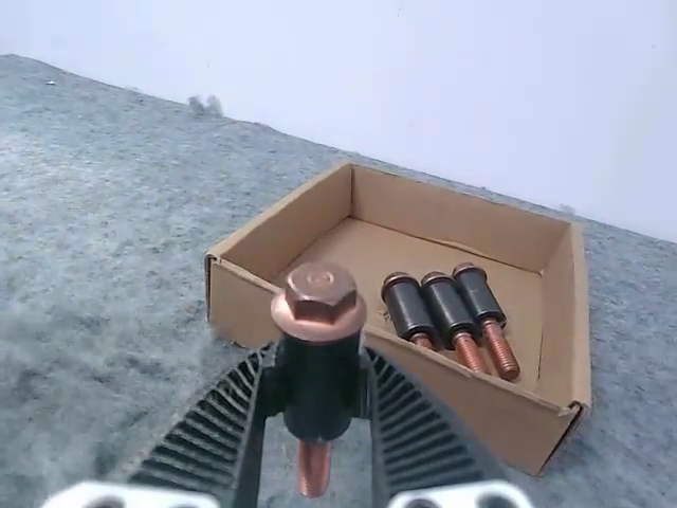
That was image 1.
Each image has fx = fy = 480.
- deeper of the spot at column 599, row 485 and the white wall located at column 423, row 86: the white wall located at column 423, row 86
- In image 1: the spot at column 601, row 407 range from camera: 0.281 metres
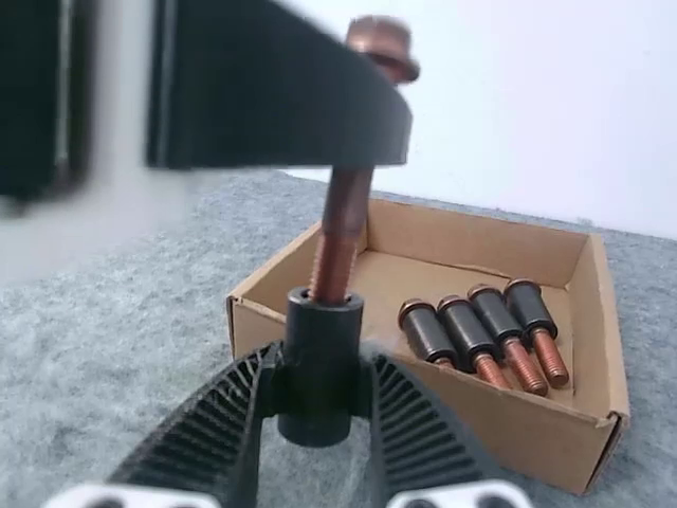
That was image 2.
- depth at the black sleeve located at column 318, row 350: 0.115 metres
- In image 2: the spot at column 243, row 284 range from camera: 0.264 metres
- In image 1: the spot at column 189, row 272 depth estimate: 0.315 metres
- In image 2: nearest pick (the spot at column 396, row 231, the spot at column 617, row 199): the spot at column 396, row 231
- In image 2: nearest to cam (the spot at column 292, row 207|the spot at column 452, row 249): the spot at column 452, row 249
